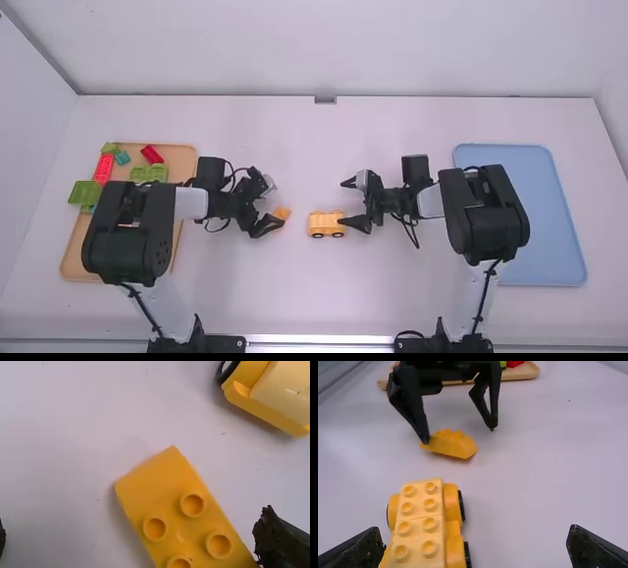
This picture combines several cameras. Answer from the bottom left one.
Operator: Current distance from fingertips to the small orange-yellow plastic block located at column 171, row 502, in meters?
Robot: 0.020 meters
